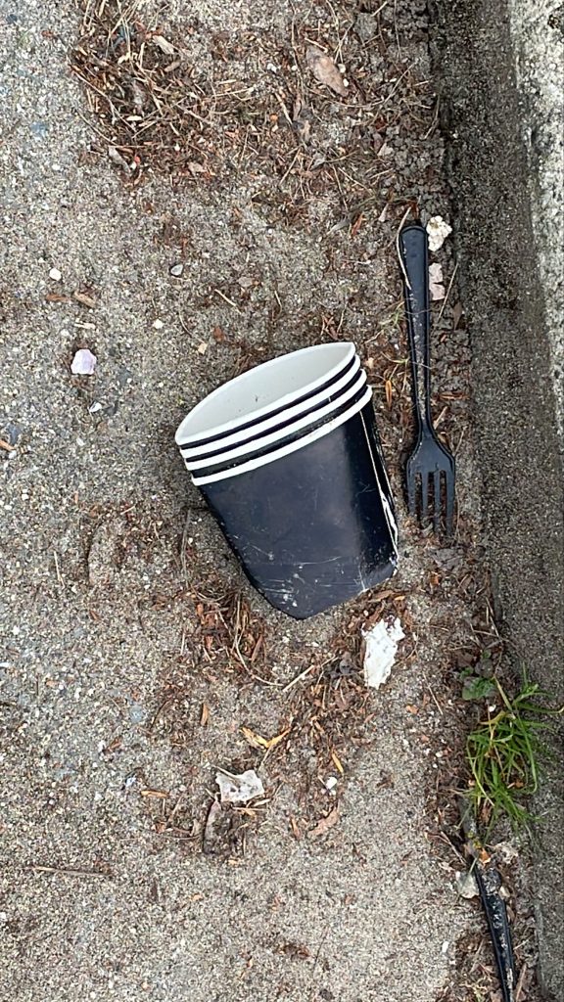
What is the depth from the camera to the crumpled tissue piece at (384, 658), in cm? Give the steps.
Opposite edges: (382, 619), (382, 685)
True size across the line of sight ≈ 3.5 cm
Size in the image = 685 − 619 = 66 px
Focal length ≈ 1490 px
Distance from the camera = focal length × true size ÷ size in the image = 1490 × 3.5 ÷ 66 = 79.0 cm
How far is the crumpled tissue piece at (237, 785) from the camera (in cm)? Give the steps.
Opposite edges: (217, 786), (263, 786)
True size across the line of sight ≈ 2.5 cm
Size in the image = 263 − 217 = 46 px
Distance from the camera = focal length × true size ÷ size in the image = 1490 × 2.5 ÷ 46 = 81.0 cm
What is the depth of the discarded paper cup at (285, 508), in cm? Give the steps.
Opposite edges: (199, 493), (372, 405)
True size across the line of sight ≈ 9.6 cm
Size in the image = √((372 − 199)² + (493 − 405)²) = 194 px
Distance from the camera = focal length × true size ÷ size in the image = 1490 × 9.6 ÷ 194 = 73.7 cm
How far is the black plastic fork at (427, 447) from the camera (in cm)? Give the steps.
Opposite edges: (421, 225), (431, 525)
True size across the line of sight ≈ 16.1 cm
Size in the image = √((431 − 421)² + (525 − 225)²) = 300 px
Distance from the camera = focal length × true size ÷ size in the image = 1490 × 16.1 ÷ 300 = 80.0 cm
